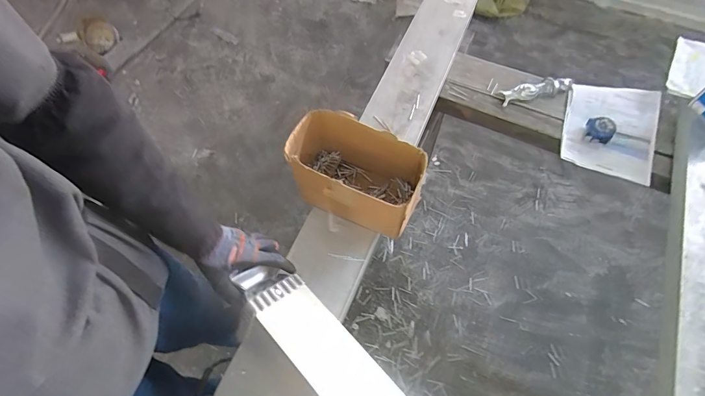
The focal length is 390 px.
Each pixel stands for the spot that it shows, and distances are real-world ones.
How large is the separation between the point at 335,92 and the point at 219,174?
63.9 cm

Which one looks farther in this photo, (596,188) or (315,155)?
(596,188)

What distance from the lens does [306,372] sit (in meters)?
0.544

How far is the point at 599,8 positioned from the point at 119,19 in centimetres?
255.6

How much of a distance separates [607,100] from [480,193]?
0.611 metres

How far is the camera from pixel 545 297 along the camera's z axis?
1351mm

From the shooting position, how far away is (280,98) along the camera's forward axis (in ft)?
5.744

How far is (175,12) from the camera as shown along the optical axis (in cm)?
207.5

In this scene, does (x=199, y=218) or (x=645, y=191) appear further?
(x=645, y=191)

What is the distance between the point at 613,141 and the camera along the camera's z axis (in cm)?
93.9

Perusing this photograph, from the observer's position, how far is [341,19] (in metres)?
1.961

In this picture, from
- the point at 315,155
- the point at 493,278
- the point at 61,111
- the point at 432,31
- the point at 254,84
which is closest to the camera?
the point at 61,111

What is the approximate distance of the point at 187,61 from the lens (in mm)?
1890

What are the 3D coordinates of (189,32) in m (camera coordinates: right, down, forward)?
(-0.835, -0.852, 1.993)

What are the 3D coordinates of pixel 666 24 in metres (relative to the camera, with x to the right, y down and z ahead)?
(1.634, -0.901, 2.019)

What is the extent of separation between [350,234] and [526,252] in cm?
91.0

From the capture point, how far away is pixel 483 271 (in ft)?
4.569

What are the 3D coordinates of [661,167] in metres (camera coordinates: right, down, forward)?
(0.753, -0.073, 0.944)

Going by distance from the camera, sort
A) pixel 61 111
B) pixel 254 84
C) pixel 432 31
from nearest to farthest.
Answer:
pixel 61 111 < pixel 432 31 < pixel 254 84

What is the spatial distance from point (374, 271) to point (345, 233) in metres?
0.646

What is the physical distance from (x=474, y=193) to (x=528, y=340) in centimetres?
55.9

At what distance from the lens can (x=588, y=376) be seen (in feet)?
4.043

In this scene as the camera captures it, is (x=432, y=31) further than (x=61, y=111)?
Yes
